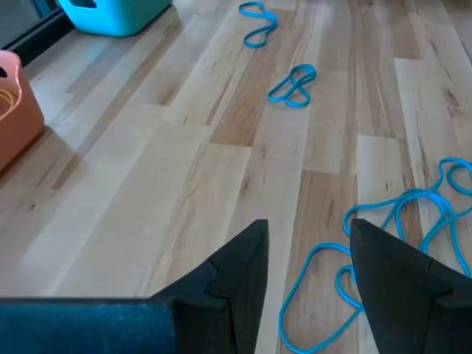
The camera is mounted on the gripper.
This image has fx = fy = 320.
> With the camera held level facing south, which way from centre lies the teal basket near 108,18, west or east?
east
> If you kept only the pixel columns with index above width / 2, would the part of the teal basket near 108,18 still be visible?
no
> Looking at this photo directly, which side of the picture is the orange basket near 17,127 on, right or left?
left
